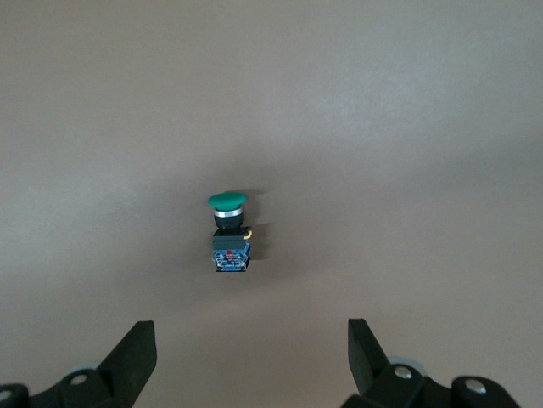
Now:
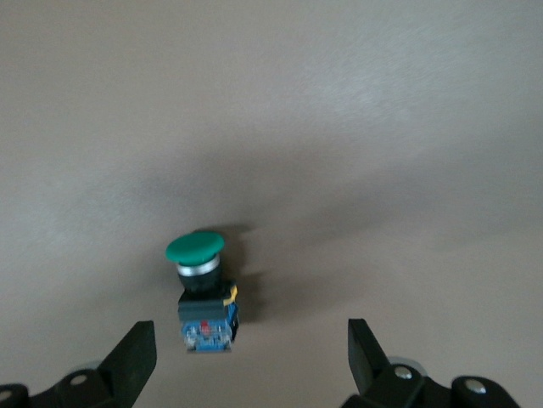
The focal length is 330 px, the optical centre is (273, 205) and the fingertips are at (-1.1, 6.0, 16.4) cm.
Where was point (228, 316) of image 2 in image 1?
[245, 248]
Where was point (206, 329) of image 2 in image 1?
[230, 256]
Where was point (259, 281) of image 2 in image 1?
[267, 229]
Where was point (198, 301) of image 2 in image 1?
[226, 236]
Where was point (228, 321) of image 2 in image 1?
[245, 252]
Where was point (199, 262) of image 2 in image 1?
[229, 209]
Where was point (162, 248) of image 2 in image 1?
[202, 202]
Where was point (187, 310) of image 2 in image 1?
[219, 241]
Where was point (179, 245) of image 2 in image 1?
[217, 197]
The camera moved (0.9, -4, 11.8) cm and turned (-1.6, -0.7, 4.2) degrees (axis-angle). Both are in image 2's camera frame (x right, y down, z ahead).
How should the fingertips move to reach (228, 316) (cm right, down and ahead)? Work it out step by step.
Match in image 1: (245, 248)
Lens distortion: small
Without the rotation = (245, 248) rotated by (1.6, 0.7, -4.2) degrees = (252, 240)
Parallax in y = 240 - 316 = -76 px
Pixels from centre = 240 - 205 = 35 px
Depth = (focal length · move down - pixels from centre · move ahead) / parallax = (330 · (-4) - 35 · 11.8) / (-76) = (-1320 - 413) / (-76) = -1733 / (-76) = 22.8 cm
Right of the camera = (x - centre x) · depth / focal length = (228 - 273) · 22.8 / 330 = -3.1 cm
Down from the camera = (y - centre y) · depth / focal length = (316 - 205) · 22.8 / 330 = 7.7 cm
From the fingertips = (right, down, depth) - fingertips = (-3.1, 7.7, 22.8) - (-1.1, 6.0, 16.4) = (-2.0, 1.7, 6.4) cm
Is that point where the fingertips would close? no
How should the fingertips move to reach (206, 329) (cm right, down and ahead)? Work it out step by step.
Match in image 1: (230, 256)
Lens distortion: small
Without the rotation = (230, 256) rotated by (1.6, 0.7, -4.2) degrees = (238, 249)
Parallax in y = 249 - 329 = -80 px
Pixels from centre = 249 - 205 = 44 px
Depth = (focal length · move down - pixels from centre · move ahead) / parallax = (330 · (-4) - 44 · 11.8) / (-80) = (-1320 - 519.2) / (-80) = -1839.2 / (-80) = 23.0 cm
Right of the camera = (x - centre x) · depth / focal length = (206 - 273) · 23.0 / 330 = -4.7 cm
Down from the camera = (y - centre y) · depth / focal length = (329 - 205) · 23.0 / 330 = 8.6 cm
From the fingertips = (right, down, depth) - fingertips = (-4.7, 8.6, 23.0) - (-1.1, 6.0, 16.4) = (-3.6, 2.6, 6.6) cm
Is that point where the fingertips would close? no
